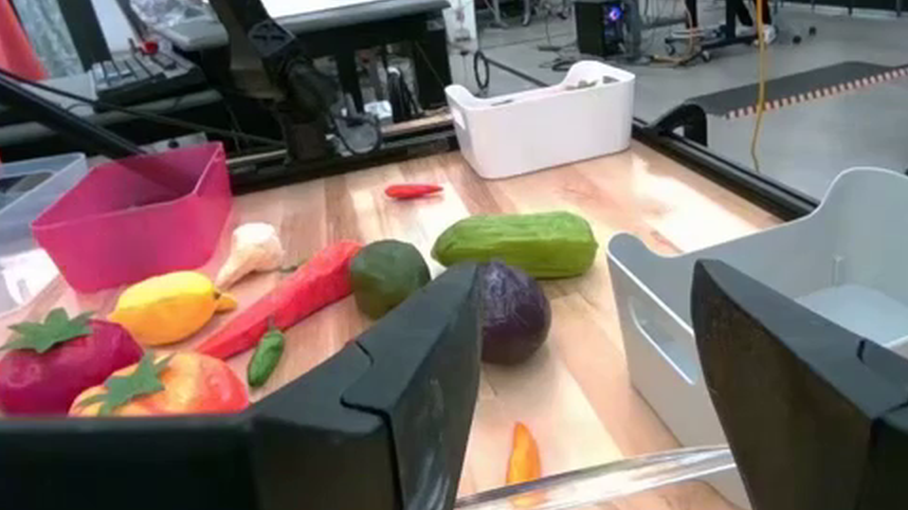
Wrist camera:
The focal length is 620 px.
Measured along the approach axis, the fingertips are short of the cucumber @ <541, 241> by 302 mm.
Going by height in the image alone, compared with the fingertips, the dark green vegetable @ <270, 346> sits lower.
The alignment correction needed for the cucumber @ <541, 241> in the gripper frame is 5 mm to the left and 137 mm down.
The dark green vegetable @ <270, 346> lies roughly 356 mm from the fingertips.
